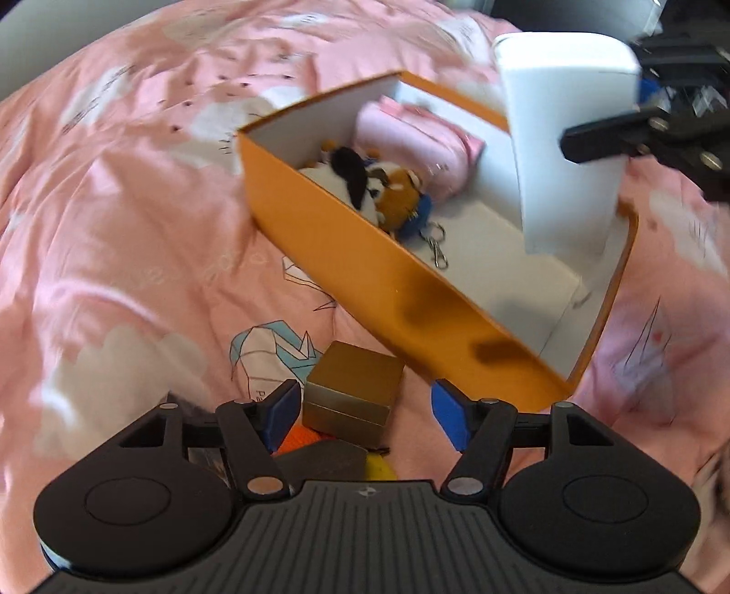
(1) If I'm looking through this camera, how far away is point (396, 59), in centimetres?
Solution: 39.5
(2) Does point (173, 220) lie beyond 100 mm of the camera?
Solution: yep
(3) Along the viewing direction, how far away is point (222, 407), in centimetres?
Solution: 9.3
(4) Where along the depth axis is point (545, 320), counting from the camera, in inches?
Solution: 11.8
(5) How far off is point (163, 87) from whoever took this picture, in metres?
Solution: 0.394
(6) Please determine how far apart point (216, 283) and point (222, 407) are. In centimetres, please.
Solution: 21.1
